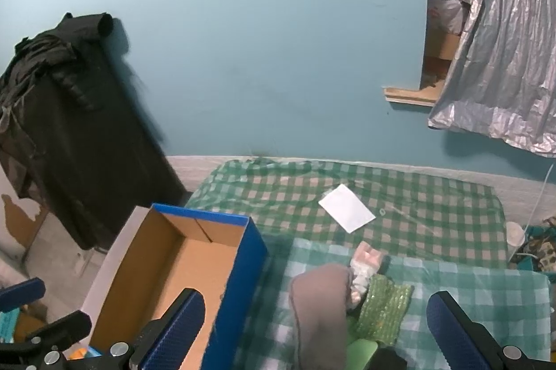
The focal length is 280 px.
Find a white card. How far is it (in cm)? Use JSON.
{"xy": [346, 208], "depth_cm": 95.4}
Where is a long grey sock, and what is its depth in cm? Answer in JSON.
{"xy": [320, 328], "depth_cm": 36.1}
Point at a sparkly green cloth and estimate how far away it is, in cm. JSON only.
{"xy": [380, 307], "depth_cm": 41.3}
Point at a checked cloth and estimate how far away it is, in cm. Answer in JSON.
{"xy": [437, 208], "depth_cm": 92.7}
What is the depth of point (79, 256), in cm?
139.8
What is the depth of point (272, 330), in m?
0.425
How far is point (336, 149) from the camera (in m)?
0.997
